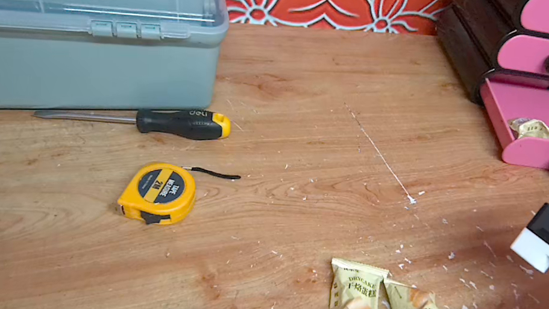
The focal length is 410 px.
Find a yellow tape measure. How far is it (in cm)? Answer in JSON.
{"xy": [159, 195], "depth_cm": 37.1}
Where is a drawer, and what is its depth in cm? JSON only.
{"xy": [536, 54], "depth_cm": 58.4}
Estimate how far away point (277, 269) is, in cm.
37.4
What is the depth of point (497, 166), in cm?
55.3
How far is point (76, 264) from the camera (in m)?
0.34
